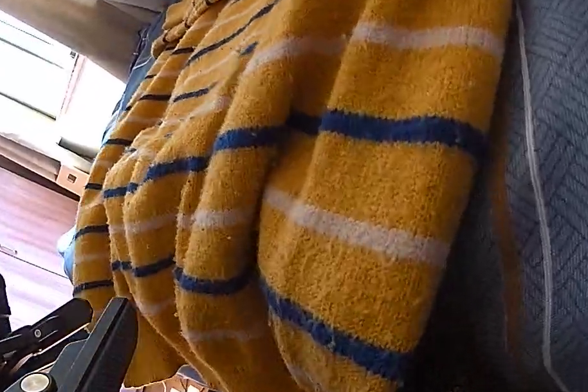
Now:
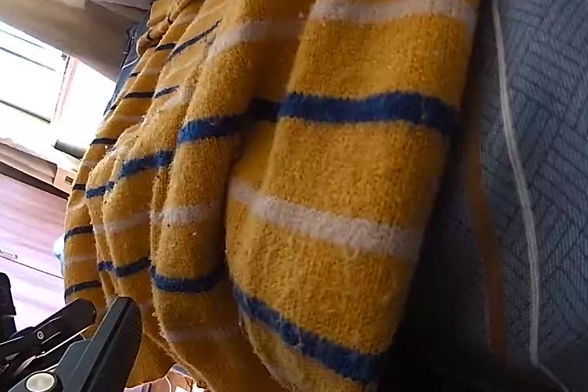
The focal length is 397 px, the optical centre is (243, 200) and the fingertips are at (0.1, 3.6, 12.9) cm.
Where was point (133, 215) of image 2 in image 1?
[157, 217]
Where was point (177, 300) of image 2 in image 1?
[204, 301]
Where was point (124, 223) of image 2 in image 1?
[147, 224]
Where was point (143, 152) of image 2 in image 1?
[173, 157]
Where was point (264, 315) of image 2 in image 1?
[296, 316]
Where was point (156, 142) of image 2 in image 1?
[187, 147]
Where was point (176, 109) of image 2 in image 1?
[209, 116]
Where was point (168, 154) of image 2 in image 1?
[200, 159]
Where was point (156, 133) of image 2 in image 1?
[187, 139]
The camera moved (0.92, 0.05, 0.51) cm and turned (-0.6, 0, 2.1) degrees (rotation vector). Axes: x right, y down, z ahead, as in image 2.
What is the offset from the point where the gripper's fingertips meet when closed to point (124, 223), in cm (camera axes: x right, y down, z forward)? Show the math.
Match in image 1: (147, 224)
Lens distortion: too large to triangulate
Depth ≈ 15.0 cm
Right of the camera = (x - centre x) · depth / focal length = (124 - 243) · 15.0 / 397 = -4.5 cm
Down from the camera = (y - centre y) · depth / focal length = (223 - 200) · 15.0 / 397 = 0.9 cm
From the fingertips = (right, down, depth) - fingertips = (-4.5, 0.9, 15.0) - (0.1, 3.6, 12.9) = (-4.6, -2.7, 2.1) cm
If I closed now, would that point be between the fingertips? no
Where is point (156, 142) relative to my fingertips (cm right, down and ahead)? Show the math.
Match in image 1: (187, 147)
Lens distortion: small
Corrected for the turn = (187, 147) rotated by (0.6, 0, -2.1) degrees = (185, 145)
Shift in x = 185 - 156 = 29 px
Pixels from centre = 185 - 243 = -58 px
Depth = (focal length · move right - pixels from centre · move ahead) / shift = (397 · 0.92 - (-58) · 0.51) / 29 = (365.24 - (-29.58)) / 29 = 394.82 / 29 = 13.6 cm
Right of the camera = (x - centre x) · depth / focal length = (156 - 243) · 13.6 / 397 = -3.0 cm
Down from the camera = (y - centre y) · depth / focal length = (142 - 200) · 13.6 / 397 = -2.0 cm
From the fingertips = (right, down, depth) - fingertips = (-3.0, -2.0, 13.6) - (0.1, 3.6, 12.9) = (-3.1, -5.6, 0.7) cm
If I closed now, would that point be between the fingertips? no
